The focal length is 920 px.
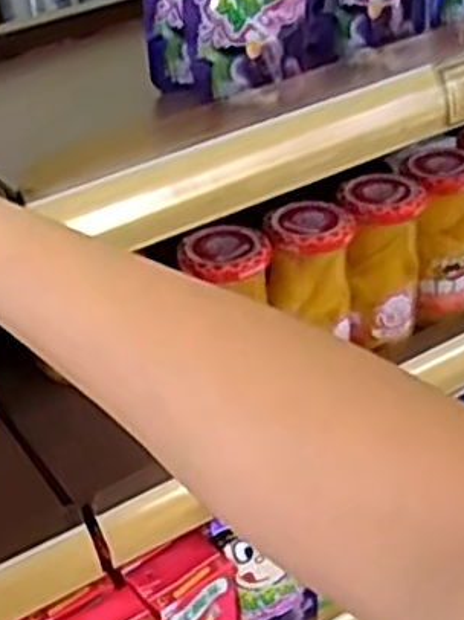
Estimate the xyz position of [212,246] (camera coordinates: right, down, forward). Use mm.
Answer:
(-13, -40, 592)

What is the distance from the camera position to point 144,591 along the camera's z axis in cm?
60.6

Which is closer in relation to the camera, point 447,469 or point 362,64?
point 447,469

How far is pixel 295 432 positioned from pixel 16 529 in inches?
16.85

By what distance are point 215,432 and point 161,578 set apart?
0.33 metres

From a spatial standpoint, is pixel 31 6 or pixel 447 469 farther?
pixel 31 6

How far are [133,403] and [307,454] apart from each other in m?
0.07

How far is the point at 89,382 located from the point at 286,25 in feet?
0.80

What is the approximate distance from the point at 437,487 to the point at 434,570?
0.03 m

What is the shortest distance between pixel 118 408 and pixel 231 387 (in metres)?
0.06

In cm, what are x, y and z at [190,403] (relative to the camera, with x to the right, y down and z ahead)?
(-1.5, 3.3, 32.0)

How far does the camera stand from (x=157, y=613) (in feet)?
1.95

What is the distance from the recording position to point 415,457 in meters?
0.29

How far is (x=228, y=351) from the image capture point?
312 millimetres

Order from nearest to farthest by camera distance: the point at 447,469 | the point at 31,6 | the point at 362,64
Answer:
the point at 447,469
the point at 362,64
the point at 31,6

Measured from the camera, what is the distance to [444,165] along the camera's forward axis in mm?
665

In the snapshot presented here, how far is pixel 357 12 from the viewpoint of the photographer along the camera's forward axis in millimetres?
525

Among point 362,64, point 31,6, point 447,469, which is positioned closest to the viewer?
point 447,469

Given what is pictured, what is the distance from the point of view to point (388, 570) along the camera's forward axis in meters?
0.30

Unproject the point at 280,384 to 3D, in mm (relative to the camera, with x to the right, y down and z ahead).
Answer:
(16, 25, 307)

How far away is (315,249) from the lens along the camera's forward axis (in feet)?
1.95

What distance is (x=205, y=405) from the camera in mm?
317
